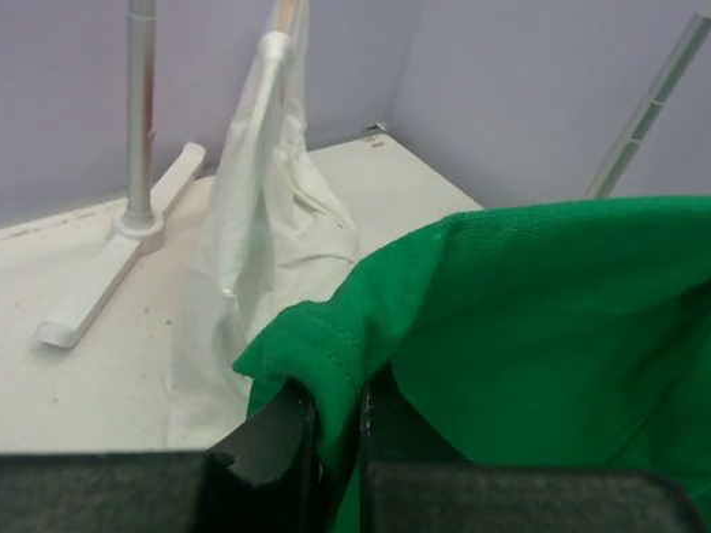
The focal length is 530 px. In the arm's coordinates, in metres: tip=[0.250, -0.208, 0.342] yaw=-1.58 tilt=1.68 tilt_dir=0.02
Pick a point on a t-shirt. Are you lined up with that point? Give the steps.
T-shirt: pixel (614, 331)
Going straight down, the gripper lands at: (343, 386)
Gap right in the picture: about 0.084 m
Gap up in the picture: about 0.024 m
Picture right, in the arm's axes = (cos(yaw), sin(yaw)) = (cos(-1.58), sin(-1.58)) = (-0.009, -1.000)
Picture up, in the arm's axes = (-sin(yaw), cos(yaw)) = (1.000, -0.009)
Move = gap right * picture right + gap up * picture up = 0.084 * (-0.009, -1.000) + 0.024 * (1.000, -0.009) = (0.023, -0.084) m
New position = tip + move = (0.250, -0.208) + (0.023, -0.084) = (0.273, -0.292) m
Distance to move = sqrt(0.023^2 + (-0.084)^2) = 0.087 m
Lined up (within 0.02 m)? 0.087 >= 0.02, so no
